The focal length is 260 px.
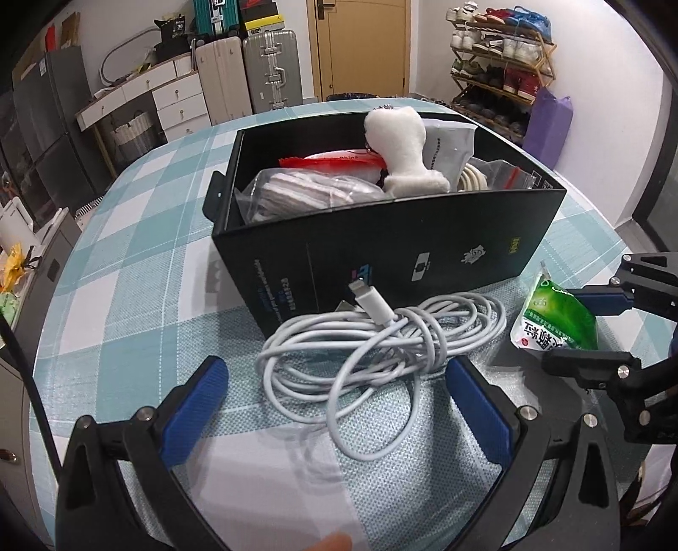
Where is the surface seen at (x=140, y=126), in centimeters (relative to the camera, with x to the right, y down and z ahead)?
(-137.5, -107.8, 116.5)

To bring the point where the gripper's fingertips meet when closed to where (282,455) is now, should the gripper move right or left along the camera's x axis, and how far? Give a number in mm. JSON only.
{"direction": "left", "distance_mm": 24}

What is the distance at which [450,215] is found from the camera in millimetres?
93

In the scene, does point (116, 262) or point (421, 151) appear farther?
point (116, 262)

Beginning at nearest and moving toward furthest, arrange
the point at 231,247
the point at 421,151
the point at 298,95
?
the point at 231,247, the point at 421,151, the point at 298,95

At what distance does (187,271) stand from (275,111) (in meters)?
0.423

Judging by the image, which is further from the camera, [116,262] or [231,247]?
[116,262]

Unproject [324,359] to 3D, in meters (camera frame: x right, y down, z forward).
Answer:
(-0.006, 0.039, 0.126)

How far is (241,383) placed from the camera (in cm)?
11.7

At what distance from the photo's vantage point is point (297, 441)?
10.0 cm

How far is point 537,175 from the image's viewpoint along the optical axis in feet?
0.376

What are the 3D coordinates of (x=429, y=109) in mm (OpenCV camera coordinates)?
(186, -348, 420)

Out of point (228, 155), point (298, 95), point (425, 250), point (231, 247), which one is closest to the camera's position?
point (231, 247)

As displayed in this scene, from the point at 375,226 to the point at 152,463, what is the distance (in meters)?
0.100

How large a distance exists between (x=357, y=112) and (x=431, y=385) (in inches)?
7.00

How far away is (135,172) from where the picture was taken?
32.0 centimetres

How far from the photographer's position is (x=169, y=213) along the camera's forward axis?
217mm

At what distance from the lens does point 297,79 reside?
1.333 m

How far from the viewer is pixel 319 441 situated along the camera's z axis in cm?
10.0

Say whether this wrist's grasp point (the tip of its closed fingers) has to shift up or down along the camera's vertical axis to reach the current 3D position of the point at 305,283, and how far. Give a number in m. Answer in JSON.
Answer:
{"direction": "up", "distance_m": 0.034}

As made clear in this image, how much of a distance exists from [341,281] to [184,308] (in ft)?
0.354

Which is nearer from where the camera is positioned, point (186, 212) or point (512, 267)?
point (512, 267)

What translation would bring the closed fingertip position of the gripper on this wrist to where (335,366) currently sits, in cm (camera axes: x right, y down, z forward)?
(-0.1, 0.7, -0.7)

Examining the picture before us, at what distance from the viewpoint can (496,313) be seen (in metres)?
0.130

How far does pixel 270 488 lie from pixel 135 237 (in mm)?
246

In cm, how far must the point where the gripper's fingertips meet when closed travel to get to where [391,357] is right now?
3.3

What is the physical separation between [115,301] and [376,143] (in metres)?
0.221
